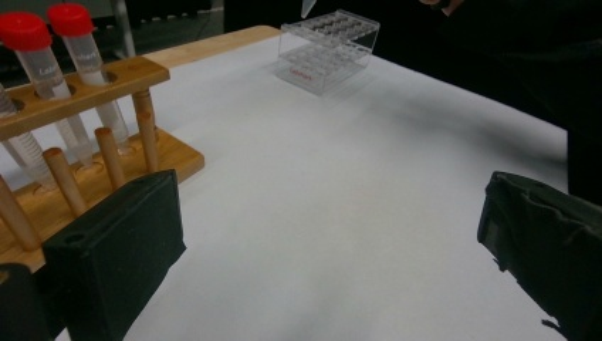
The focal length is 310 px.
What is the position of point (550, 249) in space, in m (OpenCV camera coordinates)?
(0.054, 0.017, 0.066)

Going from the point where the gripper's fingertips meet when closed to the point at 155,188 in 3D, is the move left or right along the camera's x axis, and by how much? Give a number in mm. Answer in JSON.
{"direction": "left", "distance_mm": 45}

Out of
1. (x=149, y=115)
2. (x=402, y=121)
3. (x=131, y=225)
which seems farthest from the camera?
(x=402, y=121)

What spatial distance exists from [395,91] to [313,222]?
0.305 meters

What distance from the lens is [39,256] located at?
0.619 feet

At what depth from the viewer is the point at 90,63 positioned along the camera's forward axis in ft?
0.663

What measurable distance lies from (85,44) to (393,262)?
263 mm

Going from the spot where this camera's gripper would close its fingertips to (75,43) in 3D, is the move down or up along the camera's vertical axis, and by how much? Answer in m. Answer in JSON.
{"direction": "up", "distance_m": 0.087}

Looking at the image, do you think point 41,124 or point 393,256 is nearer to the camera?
point 41,124

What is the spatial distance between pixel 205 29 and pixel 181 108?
216.2 centimetres

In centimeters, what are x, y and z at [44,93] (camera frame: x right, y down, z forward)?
(-15.7, -4.8, 18.7)

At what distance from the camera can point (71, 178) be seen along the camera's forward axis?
19.0 centimetres

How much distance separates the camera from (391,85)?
0.493 m

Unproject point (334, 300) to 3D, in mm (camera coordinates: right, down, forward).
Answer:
(23, 89, 213)

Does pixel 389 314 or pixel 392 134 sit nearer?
pixel 389 314

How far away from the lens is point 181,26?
2.182m

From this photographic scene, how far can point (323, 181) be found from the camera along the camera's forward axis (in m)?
0.302

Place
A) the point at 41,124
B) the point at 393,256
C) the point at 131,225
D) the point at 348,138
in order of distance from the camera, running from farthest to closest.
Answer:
the point at 348,138, the point at 393,256, the point at 41,124, the point at 131,225

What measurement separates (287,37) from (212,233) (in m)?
0.459

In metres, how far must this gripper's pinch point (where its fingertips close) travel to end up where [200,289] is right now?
0.138

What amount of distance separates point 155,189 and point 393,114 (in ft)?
1.289

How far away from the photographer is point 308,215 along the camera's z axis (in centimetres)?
26.7

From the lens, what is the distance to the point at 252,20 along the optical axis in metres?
1.452

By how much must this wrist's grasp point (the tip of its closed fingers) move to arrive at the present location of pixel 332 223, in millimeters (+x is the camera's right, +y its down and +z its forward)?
(17, 37, 150)

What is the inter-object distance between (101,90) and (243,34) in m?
0.465

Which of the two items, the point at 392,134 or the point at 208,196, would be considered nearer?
the point at 208,196

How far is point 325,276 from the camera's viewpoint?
0.739ft
